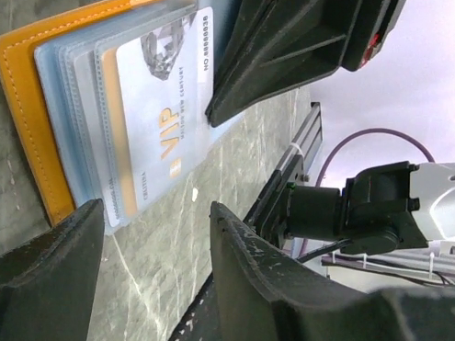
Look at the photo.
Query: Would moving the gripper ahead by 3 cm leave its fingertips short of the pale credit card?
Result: yes
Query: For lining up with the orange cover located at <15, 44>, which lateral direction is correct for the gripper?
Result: left
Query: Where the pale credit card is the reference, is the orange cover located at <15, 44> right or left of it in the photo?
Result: left
